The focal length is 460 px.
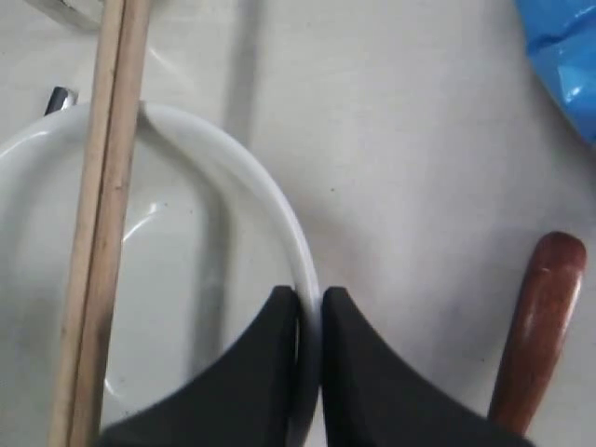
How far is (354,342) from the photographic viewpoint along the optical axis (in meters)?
0.087

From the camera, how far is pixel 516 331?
137mm

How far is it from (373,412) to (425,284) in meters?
0.098

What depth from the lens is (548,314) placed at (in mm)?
135

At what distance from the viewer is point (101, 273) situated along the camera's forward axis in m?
0.117

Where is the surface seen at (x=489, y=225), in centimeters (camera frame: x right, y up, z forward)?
(6.4, -0.7, 15.2)

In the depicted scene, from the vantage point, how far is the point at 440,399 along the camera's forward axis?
68 mm

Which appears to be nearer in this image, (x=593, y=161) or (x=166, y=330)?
(x=593, y=161)

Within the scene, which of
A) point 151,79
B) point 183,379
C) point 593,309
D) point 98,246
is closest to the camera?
point 98,246

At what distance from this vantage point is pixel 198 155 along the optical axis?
0.499 ft

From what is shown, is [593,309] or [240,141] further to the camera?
[240,141]

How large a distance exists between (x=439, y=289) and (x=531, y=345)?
0.031m

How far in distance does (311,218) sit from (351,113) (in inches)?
1.65

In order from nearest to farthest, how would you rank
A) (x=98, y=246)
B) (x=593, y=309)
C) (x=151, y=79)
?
(x=98, y=246) < (x=593, y=309) < (x=151, y=79)

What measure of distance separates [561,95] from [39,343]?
179 millimetres

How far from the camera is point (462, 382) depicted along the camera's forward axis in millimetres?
149

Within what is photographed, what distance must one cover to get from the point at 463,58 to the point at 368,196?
0.058 meters

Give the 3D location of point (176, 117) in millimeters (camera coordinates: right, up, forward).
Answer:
(-36, 26, 136)

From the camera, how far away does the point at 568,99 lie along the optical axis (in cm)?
11.5

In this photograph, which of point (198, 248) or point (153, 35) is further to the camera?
point (153, 35)

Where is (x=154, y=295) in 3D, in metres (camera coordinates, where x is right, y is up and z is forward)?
(-0.053, -0.034, 0.172)

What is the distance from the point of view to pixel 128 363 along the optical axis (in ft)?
0.557

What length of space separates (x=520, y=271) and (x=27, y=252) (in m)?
0.166
